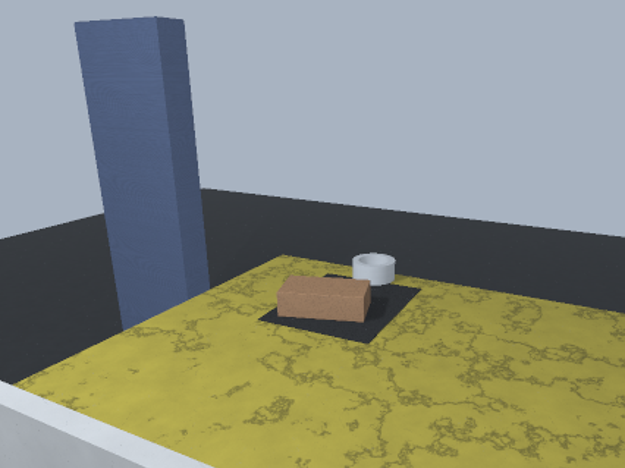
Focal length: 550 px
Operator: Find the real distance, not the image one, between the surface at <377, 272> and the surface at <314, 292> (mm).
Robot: 234 millimetres
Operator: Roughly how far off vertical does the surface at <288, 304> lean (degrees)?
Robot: 0 degrees
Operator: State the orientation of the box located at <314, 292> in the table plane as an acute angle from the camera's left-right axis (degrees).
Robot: 13 degrees
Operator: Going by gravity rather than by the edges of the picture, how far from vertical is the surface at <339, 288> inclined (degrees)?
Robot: 89 degrees
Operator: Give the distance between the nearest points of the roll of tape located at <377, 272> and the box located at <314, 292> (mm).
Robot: 109 millimetres
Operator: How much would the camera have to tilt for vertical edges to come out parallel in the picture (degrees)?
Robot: 16 degrees
